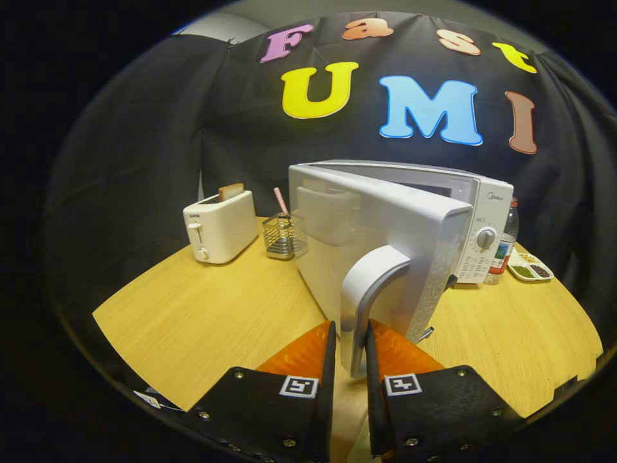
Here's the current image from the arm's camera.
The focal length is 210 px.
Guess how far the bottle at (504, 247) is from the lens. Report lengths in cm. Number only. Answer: 27.5
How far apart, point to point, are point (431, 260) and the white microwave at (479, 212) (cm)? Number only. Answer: 26.9
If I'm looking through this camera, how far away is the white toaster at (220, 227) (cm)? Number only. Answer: 48.2
